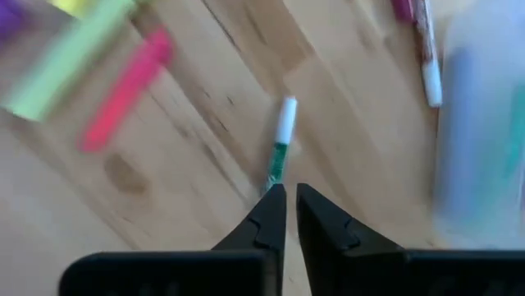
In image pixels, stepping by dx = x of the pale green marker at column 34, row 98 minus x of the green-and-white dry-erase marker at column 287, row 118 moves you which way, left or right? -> left
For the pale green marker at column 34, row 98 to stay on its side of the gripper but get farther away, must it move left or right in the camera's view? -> left
